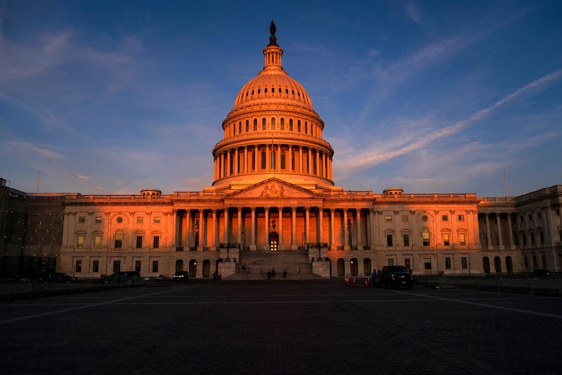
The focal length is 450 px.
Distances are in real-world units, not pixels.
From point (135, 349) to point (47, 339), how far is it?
359cm

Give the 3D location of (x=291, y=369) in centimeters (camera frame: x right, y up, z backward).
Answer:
(22, -391, -971)

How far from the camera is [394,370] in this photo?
31.3ft

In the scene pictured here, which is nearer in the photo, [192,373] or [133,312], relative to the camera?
[192,373]

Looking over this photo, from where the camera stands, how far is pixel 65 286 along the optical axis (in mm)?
45531

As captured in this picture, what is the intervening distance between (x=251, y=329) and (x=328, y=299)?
13974mm

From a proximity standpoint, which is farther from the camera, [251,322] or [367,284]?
[367,284]

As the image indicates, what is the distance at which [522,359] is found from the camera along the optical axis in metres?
10.4

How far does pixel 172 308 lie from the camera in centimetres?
2358

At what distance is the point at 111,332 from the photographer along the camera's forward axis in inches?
593

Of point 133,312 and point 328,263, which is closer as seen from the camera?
point 133,312

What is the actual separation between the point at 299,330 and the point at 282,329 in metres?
0.74

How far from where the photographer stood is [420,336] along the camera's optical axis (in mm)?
13953

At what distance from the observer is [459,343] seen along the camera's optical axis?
12688mm

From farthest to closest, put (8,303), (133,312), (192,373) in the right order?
(8,303) > (133,312) > (192,373)

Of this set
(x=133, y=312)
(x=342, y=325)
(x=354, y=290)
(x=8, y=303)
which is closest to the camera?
(x=342, y=325)

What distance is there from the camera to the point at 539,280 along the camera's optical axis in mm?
38688

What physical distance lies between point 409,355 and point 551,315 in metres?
11.0

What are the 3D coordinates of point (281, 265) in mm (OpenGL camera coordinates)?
(52, -12493, -72125)

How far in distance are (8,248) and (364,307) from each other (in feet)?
251

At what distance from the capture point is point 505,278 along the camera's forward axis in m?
56.5

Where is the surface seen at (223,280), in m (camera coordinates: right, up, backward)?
(-8.13, -13.19, -64.38)

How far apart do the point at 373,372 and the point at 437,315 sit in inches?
444
